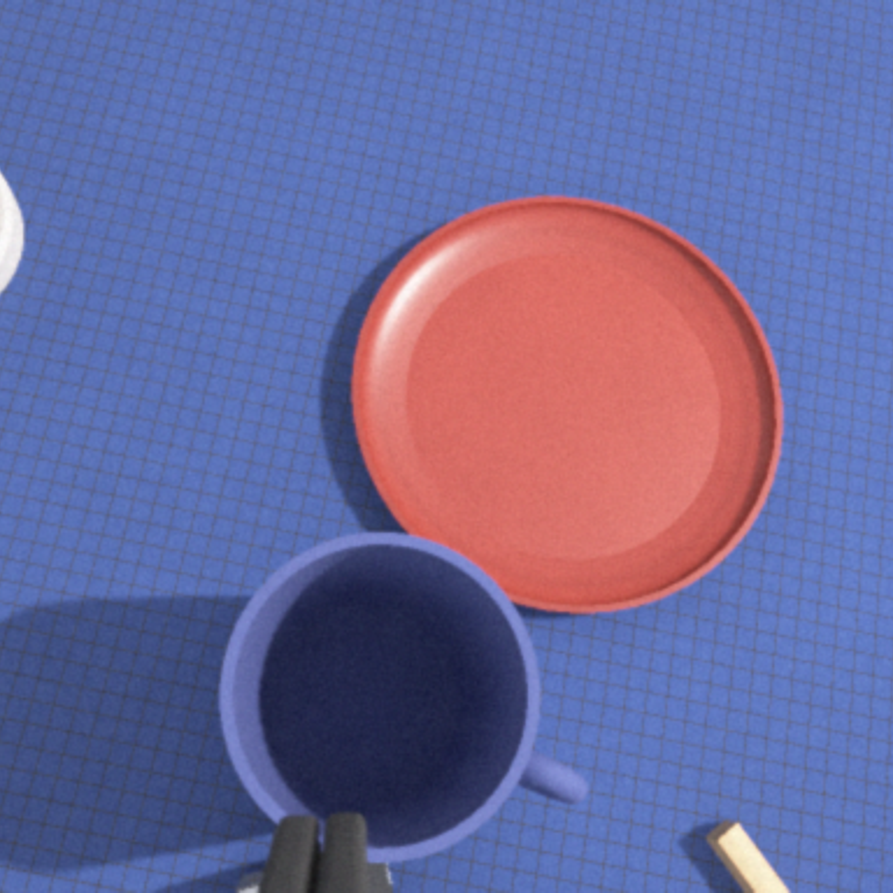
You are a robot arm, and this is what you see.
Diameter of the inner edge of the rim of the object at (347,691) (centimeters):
9
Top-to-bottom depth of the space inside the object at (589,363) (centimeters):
1
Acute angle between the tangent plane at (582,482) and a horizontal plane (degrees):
0
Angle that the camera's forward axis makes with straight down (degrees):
17
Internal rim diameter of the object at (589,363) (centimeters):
19
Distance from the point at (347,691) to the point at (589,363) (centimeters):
18
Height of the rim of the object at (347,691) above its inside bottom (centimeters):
11
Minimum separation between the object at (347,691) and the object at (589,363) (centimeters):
2
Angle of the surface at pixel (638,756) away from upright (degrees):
90
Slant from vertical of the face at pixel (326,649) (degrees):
90
